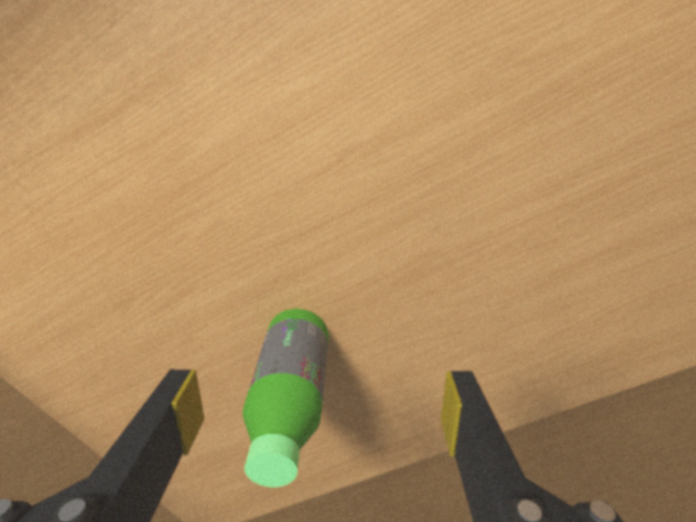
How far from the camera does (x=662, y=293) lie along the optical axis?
0.33 meters

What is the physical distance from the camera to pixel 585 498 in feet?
5.86

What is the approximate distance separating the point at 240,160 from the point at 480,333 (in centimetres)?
23.6

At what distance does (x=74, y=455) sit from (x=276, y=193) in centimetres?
195.7

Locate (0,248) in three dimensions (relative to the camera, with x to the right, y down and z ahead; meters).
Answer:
(-0.262, -0.009, 0.319)

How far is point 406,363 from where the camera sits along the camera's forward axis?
363 millimetres

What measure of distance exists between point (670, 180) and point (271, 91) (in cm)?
28.0

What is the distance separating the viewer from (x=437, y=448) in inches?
16.21

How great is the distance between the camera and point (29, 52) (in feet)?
0.86

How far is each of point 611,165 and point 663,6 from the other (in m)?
0.09

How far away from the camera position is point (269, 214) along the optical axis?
0.30 m

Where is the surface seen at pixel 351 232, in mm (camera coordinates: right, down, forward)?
(3, -21, 308)

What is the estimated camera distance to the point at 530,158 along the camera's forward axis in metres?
0.28

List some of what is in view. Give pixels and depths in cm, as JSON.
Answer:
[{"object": "bottle", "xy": [285, 395], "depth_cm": 25.4}]

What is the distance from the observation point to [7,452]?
168.8 centimetres
